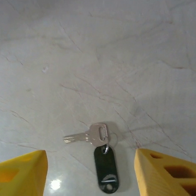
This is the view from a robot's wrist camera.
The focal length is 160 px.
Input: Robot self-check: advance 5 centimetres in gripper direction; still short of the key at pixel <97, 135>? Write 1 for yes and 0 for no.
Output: 1
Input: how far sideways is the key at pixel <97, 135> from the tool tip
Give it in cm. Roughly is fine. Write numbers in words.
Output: One centimetre to the right.
